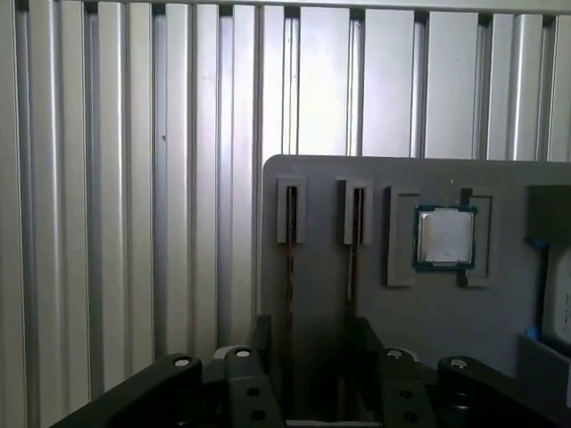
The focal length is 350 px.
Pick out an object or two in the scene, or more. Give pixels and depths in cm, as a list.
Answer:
- grey tray [321, 187]: 20.6 cm
- square silver processor chip [445, 237]: 20.0 cm

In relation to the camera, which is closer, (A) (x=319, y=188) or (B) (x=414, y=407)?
(B) (x=414, y=407)

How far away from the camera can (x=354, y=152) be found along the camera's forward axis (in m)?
0.21

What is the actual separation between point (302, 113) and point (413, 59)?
7.5 centimetres

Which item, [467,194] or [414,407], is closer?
[414,407]

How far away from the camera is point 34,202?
213 mm

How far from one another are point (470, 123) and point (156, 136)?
7.55 inches

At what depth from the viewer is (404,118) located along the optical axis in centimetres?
21.4

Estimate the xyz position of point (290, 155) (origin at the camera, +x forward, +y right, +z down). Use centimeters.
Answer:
(20.7, 0.2, -3.7)

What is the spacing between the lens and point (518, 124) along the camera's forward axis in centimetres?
21.6

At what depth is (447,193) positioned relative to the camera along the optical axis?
20.7 cm

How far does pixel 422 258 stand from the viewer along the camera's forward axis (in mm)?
201

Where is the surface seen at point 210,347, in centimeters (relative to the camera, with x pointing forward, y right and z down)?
(22.0, -4.8, 8.1)

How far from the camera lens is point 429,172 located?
20.8 centimetres

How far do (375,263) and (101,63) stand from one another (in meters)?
0.20

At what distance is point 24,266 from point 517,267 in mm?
302

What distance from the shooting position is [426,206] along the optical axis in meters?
0.20
